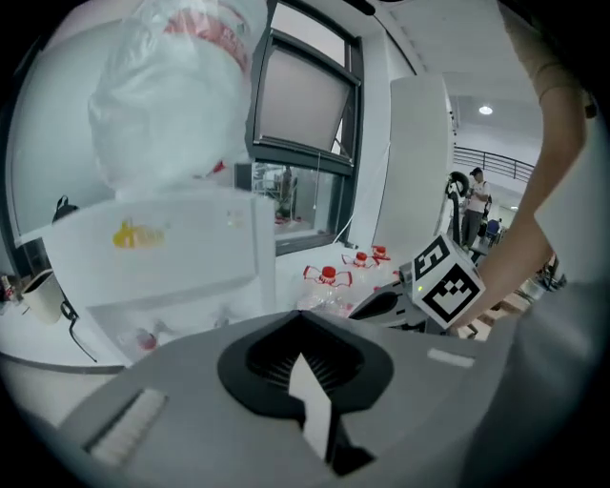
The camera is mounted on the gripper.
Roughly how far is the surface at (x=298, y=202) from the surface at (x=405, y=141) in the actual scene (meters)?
Roughly 0.917 m.
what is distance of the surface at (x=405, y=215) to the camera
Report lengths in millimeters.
885 mm from the camera.
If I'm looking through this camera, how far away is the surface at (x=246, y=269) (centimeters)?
It's roughly 18.1 cm from the lens.
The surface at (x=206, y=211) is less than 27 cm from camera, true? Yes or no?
yes
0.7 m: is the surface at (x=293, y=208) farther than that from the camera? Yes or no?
yes
